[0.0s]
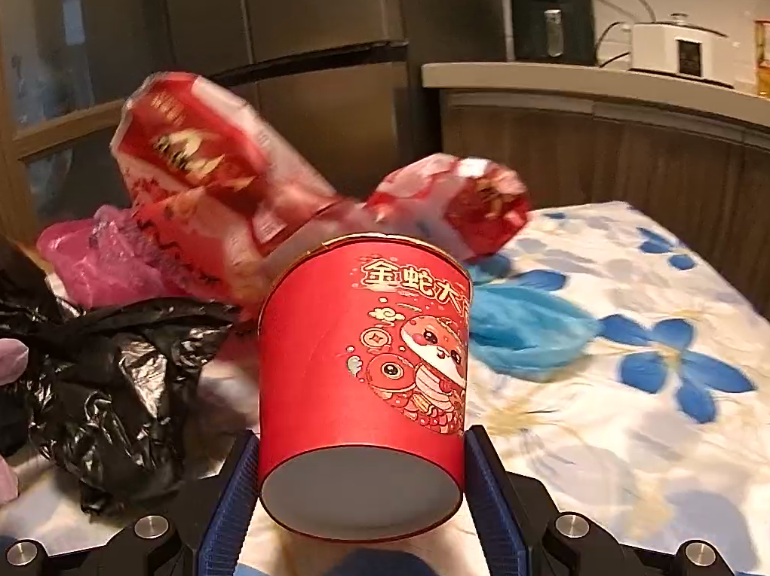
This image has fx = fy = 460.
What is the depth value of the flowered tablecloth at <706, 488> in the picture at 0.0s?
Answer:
~13.7 centimetres
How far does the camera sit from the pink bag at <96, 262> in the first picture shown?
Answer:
~20.0 centimetres
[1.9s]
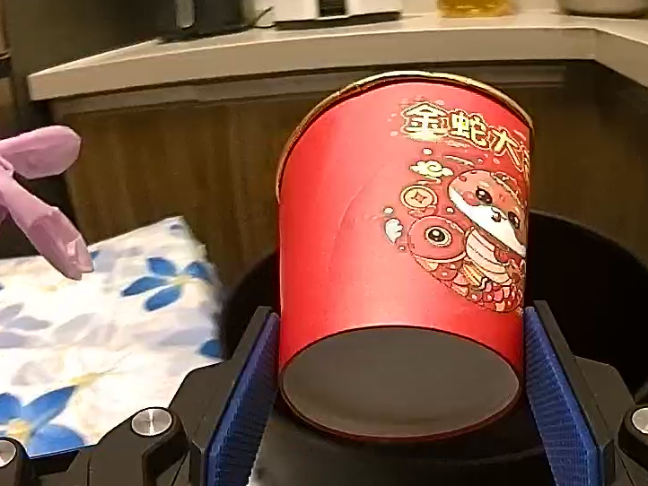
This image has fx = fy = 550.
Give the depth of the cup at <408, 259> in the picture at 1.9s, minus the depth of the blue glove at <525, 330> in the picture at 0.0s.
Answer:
-10.6 centimetres
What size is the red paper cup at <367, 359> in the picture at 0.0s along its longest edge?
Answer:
~9.3 centimetres
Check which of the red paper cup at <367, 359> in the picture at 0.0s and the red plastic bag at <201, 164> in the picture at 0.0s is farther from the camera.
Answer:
the red plastic bag
